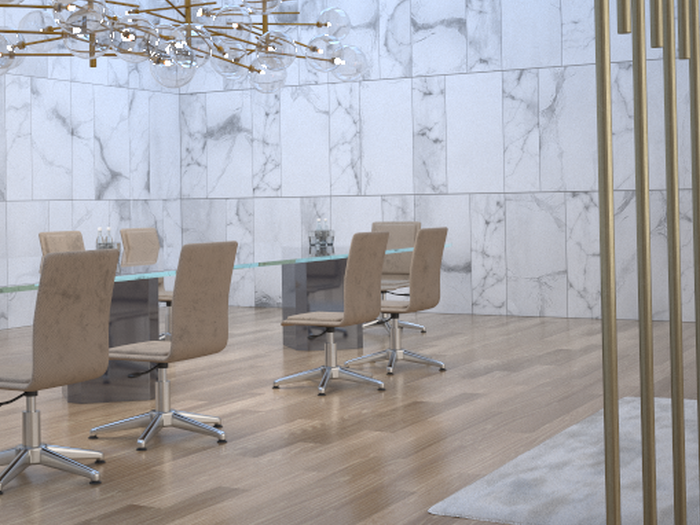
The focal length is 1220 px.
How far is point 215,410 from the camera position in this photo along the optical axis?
23.1ft

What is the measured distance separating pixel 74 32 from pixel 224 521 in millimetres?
2916

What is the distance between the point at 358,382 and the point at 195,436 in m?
2.00

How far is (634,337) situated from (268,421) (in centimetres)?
483

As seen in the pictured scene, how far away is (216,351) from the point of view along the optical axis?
6.27 metres

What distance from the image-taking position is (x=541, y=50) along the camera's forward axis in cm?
1231

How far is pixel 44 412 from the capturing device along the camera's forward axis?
22.9 feet

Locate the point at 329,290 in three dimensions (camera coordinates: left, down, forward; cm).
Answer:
(17, 22, 983)

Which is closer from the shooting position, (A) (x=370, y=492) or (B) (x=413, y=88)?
(A) (x=370, y=492)

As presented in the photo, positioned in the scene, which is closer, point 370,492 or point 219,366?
point 370,492

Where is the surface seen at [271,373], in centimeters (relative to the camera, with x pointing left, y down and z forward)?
(55, 77, 856)

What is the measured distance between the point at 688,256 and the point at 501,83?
2513 millimetres

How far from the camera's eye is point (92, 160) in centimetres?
1287

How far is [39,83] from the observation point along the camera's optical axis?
12075 mm

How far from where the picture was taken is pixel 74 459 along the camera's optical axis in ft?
18.7

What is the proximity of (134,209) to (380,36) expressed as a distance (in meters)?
3.34

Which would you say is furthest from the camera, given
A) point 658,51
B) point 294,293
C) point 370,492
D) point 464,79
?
point 464,79

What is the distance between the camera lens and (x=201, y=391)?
25.5 ft

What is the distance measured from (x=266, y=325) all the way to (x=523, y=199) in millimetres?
2906

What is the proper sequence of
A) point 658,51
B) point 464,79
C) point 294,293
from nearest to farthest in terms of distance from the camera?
point 294,293 → point 658,51 → point 464,79

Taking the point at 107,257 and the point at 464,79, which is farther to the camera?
the point at 464,79

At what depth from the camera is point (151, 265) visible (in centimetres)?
696

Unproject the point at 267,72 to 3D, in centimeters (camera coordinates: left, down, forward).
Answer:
(58, -135, 855)
